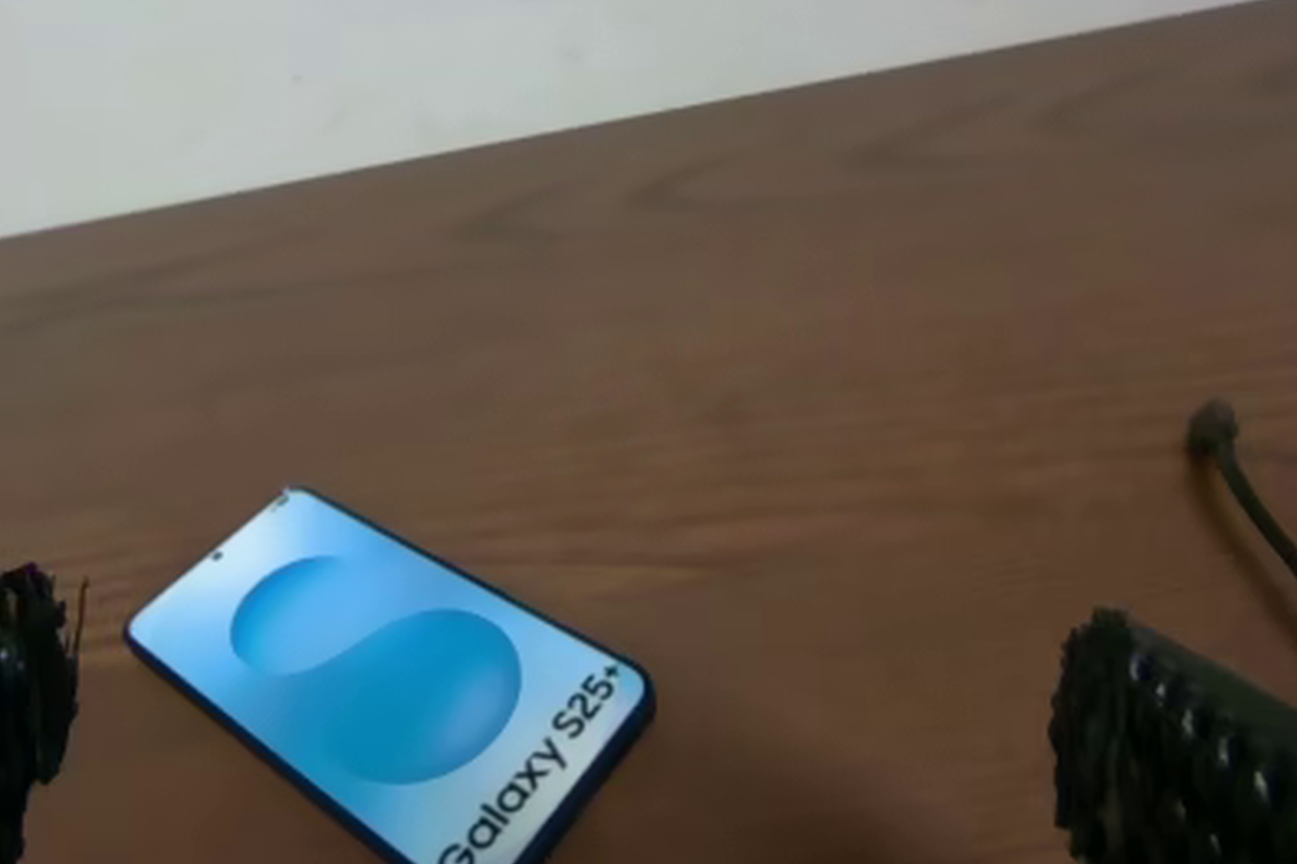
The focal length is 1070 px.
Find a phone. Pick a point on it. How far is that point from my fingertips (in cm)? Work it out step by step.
Where the fingertips would meet: at (549, 678), depth ≈ 9.5 cm
Phone: at (444, 714), depth ≈ 28.6 cm
Forward = object depth - fingertip depth = 28.6 - 9.5 = 19.1 cm
Right of the fingertips ≈ -3.0 cm
Down from the fingertips ≈ 7.7 cm
Total distance = sqrt(forward^2 + right^2 + down^2) = sqrt(19.1^2 + (-3.0)^2 + 7.7^2) = 20.8 cm
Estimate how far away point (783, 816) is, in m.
0.253
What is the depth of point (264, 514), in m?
0.366
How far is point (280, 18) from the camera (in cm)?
57.6
